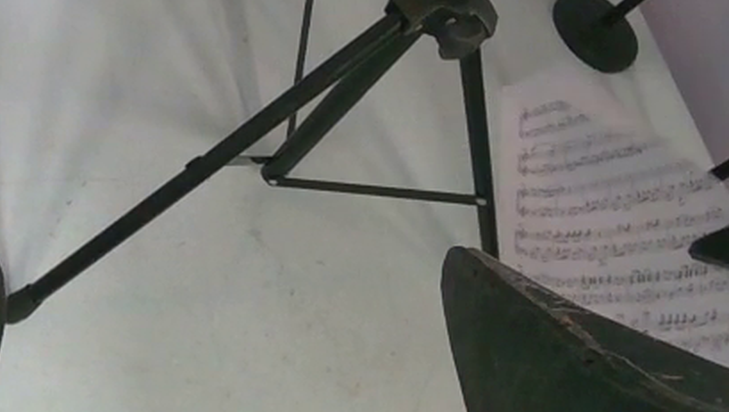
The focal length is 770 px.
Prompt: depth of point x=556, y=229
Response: Its depth is about 76.9cm.

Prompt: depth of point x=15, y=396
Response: Its depth is about 45.0cm.

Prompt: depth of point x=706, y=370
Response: Its depth is about 9.6cm.

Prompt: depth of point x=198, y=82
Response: Its depth is about 62.4cm.

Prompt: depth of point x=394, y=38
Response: Its depth is about 43.0cm.

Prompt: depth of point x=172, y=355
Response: Its depth is about 51.6cm.

